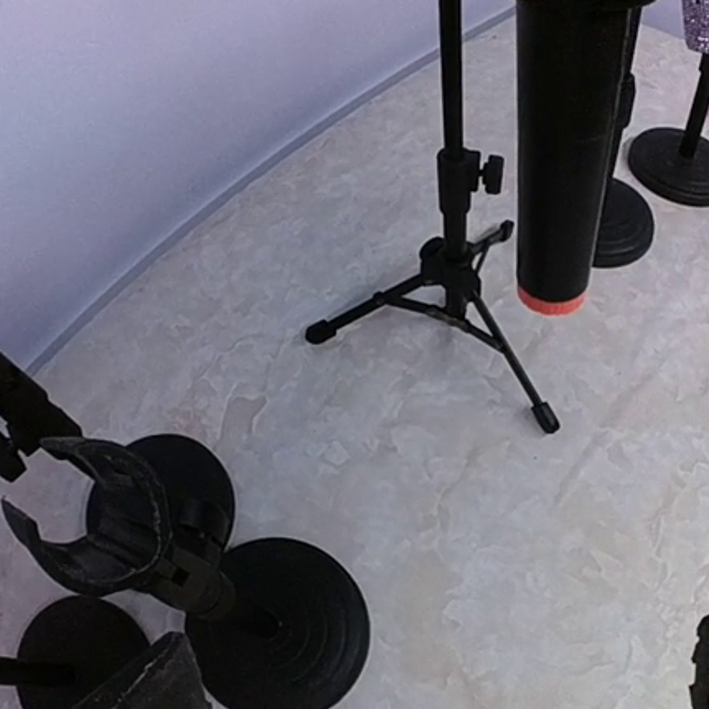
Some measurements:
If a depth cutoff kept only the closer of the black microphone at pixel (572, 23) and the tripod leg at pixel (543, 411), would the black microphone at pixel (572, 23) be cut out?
no
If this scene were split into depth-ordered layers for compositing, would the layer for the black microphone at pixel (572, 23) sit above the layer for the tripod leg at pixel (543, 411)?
yes
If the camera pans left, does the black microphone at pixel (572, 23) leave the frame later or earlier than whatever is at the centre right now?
earlier
